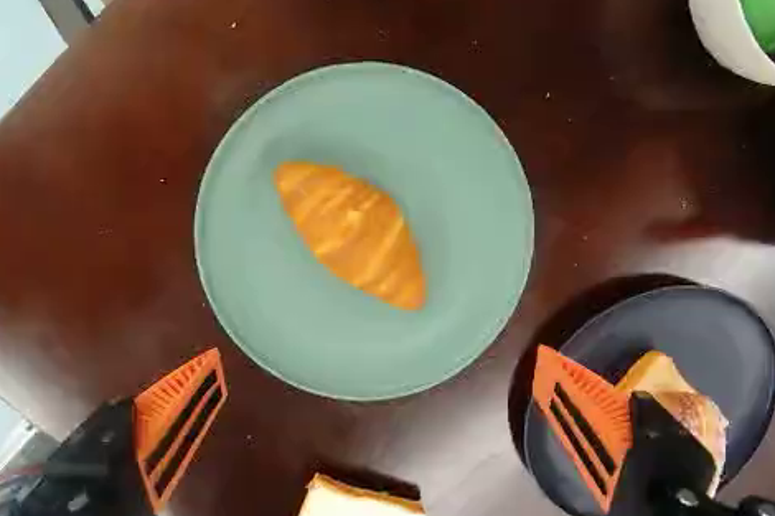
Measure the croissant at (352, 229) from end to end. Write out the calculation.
Actual size ≈ 12.6 cm
Opposite edges: (274, 180), (422, 273)
Size in the image = √((422 − 274)² + (273 − 180)²) = 175 px
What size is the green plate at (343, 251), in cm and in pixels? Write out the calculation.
Actual size ≈ 25.9 cm
Opposite edges: (245, 350), (484, 111)
Size in the image = √((484 − 245)² + (350 − 111)²) = 338 px
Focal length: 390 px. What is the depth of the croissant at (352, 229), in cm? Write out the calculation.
Distance = focal length × actual size / size in the image = 390 × 12.6 / 175 = 28.1 cm
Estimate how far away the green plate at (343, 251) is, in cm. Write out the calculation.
Distance = focal length × actual size / size in the image = 390 × 25.9 / 338 = 29.9 cm
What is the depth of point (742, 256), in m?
0.35
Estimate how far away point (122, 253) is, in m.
0.30
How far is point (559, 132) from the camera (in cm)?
31.0
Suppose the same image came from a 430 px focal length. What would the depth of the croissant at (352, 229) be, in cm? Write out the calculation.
Distance = focal length × actual size / size in the image = 430 × 12.6 / 175 = 31.0 cm
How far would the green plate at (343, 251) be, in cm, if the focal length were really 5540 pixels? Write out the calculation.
Distance = focal length × actual size / size in the image = 5540 × 25.9 / 338 = 424.5 cm
